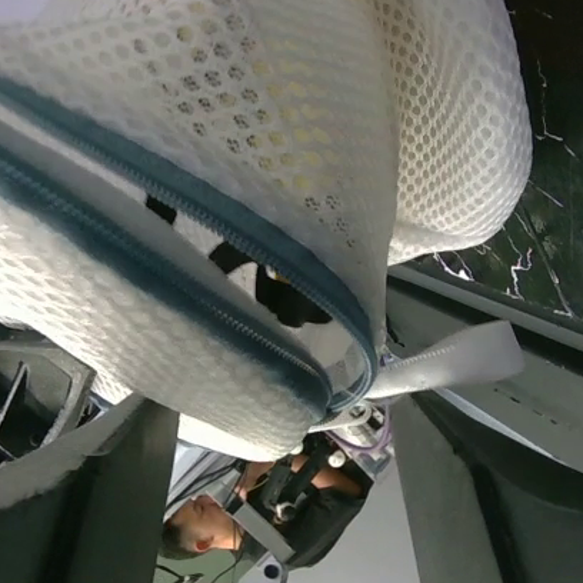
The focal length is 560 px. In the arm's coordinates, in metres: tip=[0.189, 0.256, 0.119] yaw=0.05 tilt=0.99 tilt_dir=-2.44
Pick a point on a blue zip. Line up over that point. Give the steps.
Blue zip: pixel (116, 232)
Going straight down, the gripper lands at: (493, 204)
Gap right in the image: about -0.028 m
Gap up in the image: about 0.074 m, ignoring height (the point only appears below the landing spot because of the viewpoint)
Image right, in the arm's axes = (cos(yaw), sin(yaw)) = (cos(0.05), sin(0.05)) = (0.999, 0.050)
Image up, in the arm's axes = (-sin(yaw), cos(yaw)) = (-0.050, 0.999)
Move = gap right * image right + gap up * image up = -0.028 * (0.999, 0.050) + 0.074 * (-0.050, 0.999) = (-0.032, 0.073) m
Target = tip + move = (0.189, 0.256) + (-0.032, 0.073) = (0.157, 0.329) m
Distance to move = sqrt((-0.032)^2 + 0.073^2) = 0.080 m
Lined up before the move (within 0.02 m)? 0.080 >= 0.02, so no
